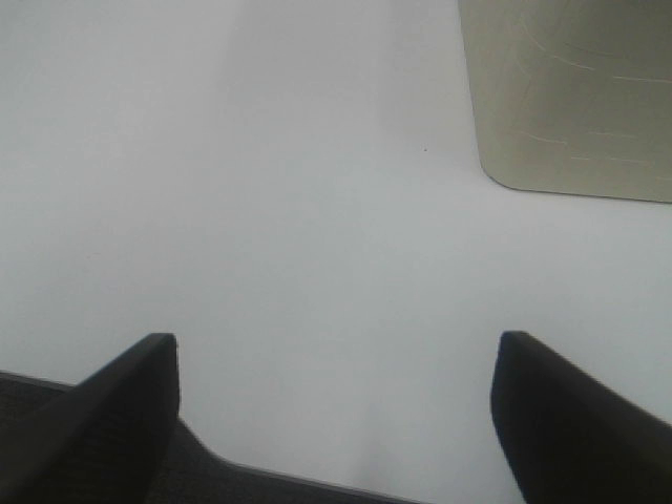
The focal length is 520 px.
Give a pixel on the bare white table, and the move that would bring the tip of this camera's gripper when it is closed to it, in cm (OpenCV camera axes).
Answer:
[294,189], offset (-3.3, -6.6, 29.0)

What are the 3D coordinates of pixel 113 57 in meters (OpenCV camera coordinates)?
(-0.201, -0.160, 0.480)

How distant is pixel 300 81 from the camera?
1.576 feet

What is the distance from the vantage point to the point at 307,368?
332 mm

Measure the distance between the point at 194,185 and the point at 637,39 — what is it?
1.006 ft

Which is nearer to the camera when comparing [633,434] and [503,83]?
[633,434]

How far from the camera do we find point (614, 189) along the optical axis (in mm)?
408

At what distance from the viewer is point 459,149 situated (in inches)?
17.50

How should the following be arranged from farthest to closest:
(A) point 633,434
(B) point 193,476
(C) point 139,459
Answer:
(B) point 193,476 → (C) point 139,459 → (A) point 633,434

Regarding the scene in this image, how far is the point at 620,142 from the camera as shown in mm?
363

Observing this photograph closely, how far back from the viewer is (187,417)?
0.312 metres

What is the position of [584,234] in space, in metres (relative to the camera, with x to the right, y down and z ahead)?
(0.188, 0.001, 0.402)

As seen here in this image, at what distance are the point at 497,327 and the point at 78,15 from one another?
0.474 m

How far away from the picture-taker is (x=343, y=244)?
38.5cm

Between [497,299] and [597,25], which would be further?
[497,299]

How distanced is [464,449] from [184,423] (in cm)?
16.5

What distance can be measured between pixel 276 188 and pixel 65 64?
0.764ft

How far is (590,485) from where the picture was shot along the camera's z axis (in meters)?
0.082
